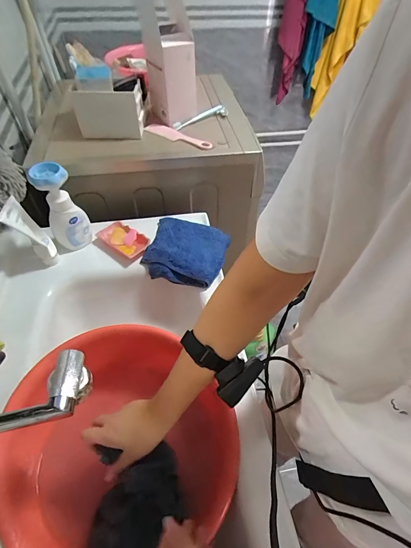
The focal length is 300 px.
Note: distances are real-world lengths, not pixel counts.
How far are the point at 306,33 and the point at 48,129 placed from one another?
1655 mm

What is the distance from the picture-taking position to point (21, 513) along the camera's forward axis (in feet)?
1.308

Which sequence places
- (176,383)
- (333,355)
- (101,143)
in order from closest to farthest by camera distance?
(333,355) → (176,383) → (101,143)

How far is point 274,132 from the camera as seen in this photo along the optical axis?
2218 millimetres

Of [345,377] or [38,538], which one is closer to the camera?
[345,377]

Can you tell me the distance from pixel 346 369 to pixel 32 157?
30.84 inches

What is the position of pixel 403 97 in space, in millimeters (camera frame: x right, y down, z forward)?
(113, -100, 180)

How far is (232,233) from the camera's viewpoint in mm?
985

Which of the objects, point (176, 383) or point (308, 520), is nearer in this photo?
point (176, 383)

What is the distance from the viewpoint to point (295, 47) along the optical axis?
1818 mm

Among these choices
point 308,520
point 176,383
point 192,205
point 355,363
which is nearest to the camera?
point 355,363

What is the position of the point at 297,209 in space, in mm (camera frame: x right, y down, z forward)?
(80, -54, 265)

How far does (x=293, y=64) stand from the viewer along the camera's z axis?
6.193 ft

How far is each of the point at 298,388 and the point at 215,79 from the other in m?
1.102

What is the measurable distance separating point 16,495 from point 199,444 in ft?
0.872

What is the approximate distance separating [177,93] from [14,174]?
1.556 ft

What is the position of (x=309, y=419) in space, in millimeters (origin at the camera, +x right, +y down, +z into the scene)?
(140, 197, 389)

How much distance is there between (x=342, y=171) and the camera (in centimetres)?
22.0

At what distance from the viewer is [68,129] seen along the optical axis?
2.929ft

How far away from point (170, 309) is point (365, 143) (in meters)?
0.645

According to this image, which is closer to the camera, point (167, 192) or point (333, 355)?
point (333, 355)

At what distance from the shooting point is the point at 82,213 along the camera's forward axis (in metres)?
0.718

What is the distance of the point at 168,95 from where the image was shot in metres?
0.859
